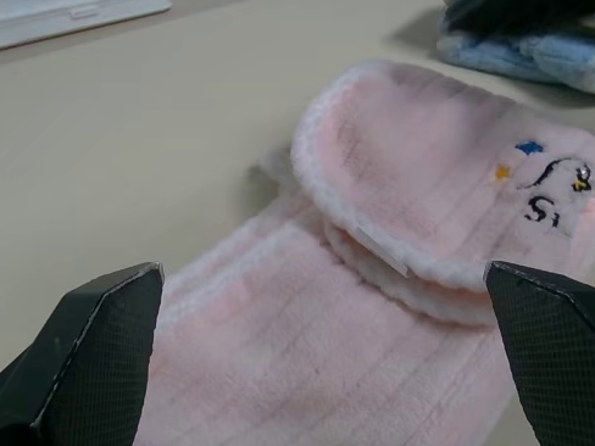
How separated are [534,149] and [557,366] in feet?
0.50

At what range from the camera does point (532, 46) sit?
0.34 meters

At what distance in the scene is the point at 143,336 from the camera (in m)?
0.09

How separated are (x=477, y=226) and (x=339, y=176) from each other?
5.9 cm

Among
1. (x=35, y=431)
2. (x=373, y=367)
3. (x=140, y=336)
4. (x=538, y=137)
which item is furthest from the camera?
(x=538, y=137)

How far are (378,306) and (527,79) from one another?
26.4 centimetres

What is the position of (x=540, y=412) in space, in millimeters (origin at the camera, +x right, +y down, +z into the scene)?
(42, 32, 82)

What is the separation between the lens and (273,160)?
0.26 m

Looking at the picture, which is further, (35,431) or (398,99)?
(398,99)

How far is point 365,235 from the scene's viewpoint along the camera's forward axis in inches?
6.99

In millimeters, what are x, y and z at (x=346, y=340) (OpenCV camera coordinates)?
(17, 40, 163)

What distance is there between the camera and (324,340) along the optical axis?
6.42 inches

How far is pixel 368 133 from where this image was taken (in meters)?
0.22

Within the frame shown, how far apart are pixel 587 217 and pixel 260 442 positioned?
0.15 m

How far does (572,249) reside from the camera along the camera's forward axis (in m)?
0.18

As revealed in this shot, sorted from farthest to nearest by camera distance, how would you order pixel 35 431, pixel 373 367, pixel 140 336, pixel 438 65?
pixel 438 65
pixel 373 367
pixel 140 336
pixel 35 431

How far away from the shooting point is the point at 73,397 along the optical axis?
6.1cm

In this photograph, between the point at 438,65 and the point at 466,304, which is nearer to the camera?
the point at 466,304

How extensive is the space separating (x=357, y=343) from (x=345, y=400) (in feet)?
0.07

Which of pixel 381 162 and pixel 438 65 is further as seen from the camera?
pixel 438 65

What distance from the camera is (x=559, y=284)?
0.265 ft

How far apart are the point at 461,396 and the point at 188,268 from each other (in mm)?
108

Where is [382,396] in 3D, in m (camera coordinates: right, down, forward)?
(0.026, 0.054, 0.148)
